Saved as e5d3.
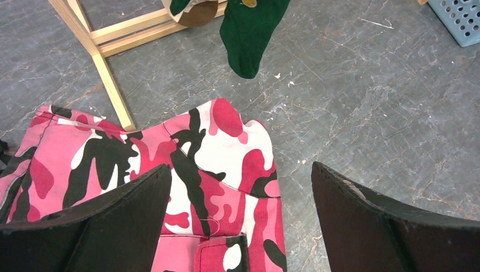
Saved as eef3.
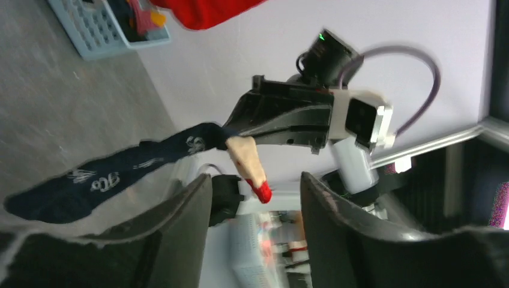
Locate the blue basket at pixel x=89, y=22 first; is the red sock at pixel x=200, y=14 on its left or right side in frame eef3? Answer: right
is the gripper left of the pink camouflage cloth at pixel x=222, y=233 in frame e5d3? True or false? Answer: false
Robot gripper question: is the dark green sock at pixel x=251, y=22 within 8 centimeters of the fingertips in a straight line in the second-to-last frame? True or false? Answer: false
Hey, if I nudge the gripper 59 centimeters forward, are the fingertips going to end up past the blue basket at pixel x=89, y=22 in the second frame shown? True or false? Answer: true
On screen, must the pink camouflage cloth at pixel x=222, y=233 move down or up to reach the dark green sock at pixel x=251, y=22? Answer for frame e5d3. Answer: up
